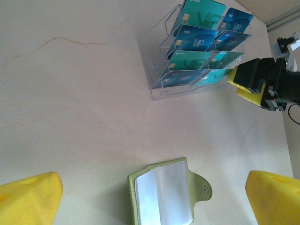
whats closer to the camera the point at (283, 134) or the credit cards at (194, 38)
The credit cards at (194, 38)

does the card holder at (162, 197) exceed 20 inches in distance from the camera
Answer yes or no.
No

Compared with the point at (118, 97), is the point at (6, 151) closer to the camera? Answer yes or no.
Yes

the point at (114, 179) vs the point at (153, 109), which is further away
The point at (153, 109)

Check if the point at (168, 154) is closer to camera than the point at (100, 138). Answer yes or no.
No

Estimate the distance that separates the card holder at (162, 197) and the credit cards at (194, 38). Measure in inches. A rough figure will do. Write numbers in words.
Nine inches

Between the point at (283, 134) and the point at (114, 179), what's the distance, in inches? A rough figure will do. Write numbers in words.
Twenty-four inches

